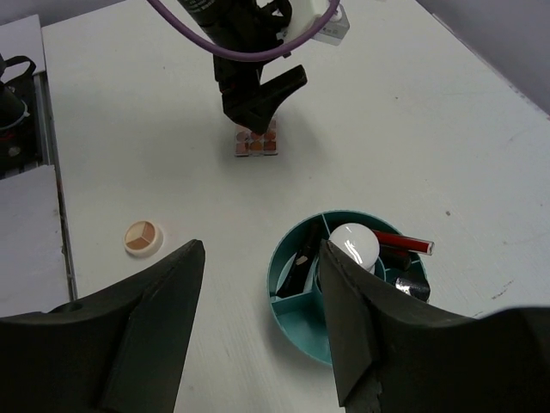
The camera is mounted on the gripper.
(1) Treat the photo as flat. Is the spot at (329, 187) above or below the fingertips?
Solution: above
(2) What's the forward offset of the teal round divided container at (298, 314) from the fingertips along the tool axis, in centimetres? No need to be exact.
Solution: 6 centimetres
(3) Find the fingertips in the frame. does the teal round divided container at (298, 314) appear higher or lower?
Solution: lower
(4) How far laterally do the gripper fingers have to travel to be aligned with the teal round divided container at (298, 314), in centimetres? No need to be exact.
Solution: 3 centimetres to the right
